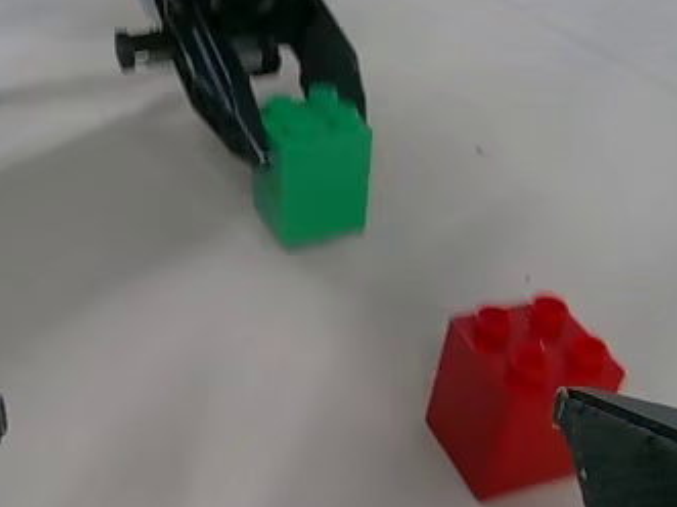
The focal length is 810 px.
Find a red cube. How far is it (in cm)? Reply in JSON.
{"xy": [510, 354], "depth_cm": 18.6}
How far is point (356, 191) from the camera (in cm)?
27.7
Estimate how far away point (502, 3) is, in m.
0.475
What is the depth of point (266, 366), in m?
0.237
